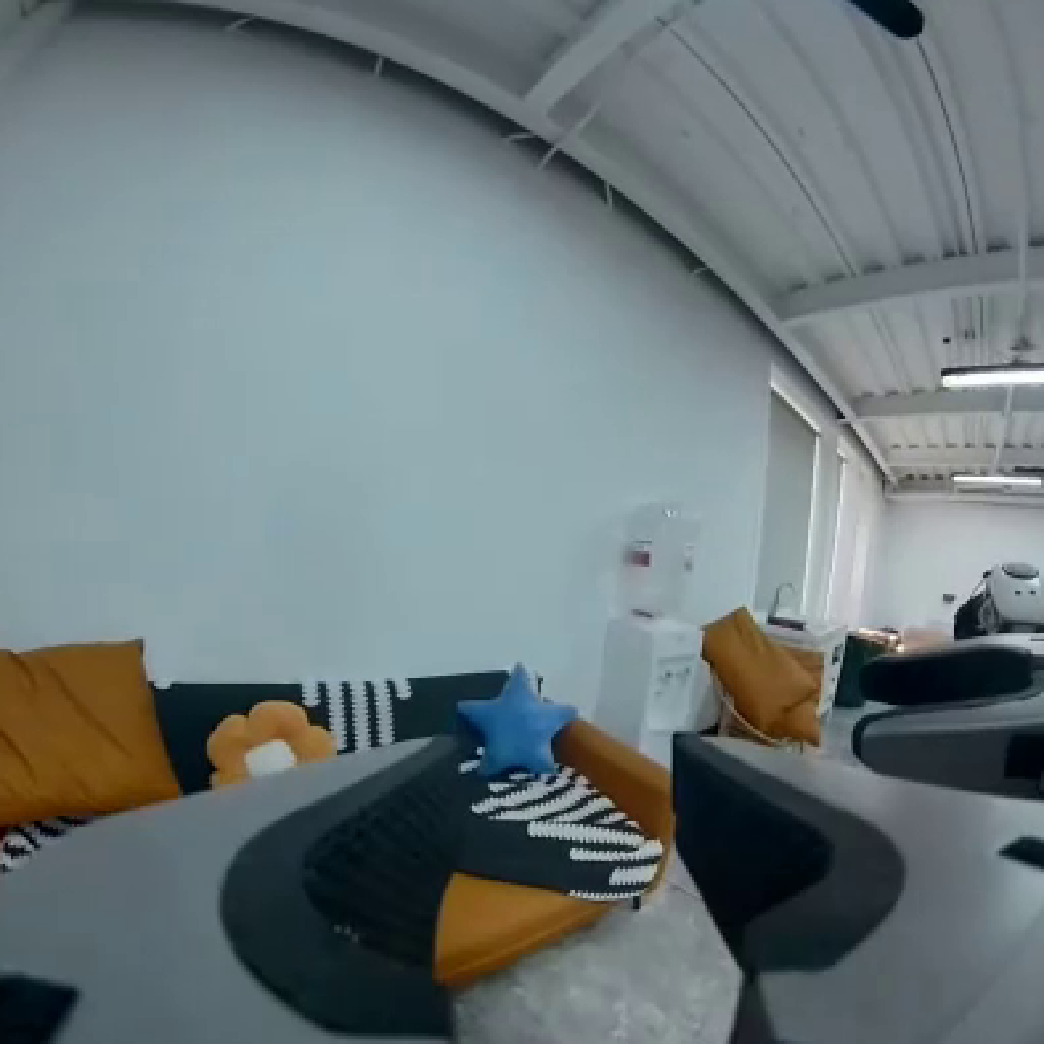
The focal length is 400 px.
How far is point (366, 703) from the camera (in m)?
1.029
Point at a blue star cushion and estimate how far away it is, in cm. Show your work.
Position in the image: (512, 722)
Opposite edges: (481, 754), (561, 702)
Span in pixels = √((561 − 481)² + (754 − 702)²) = 95 px
Real span ≈ 29.4 cm
Depth = focal length × real span ÷ span in pixels = 400 × 29.4 ÷ 95 = 123.8 cm
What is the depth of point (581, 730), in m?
1.228
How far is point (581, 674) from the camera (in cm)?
160.1
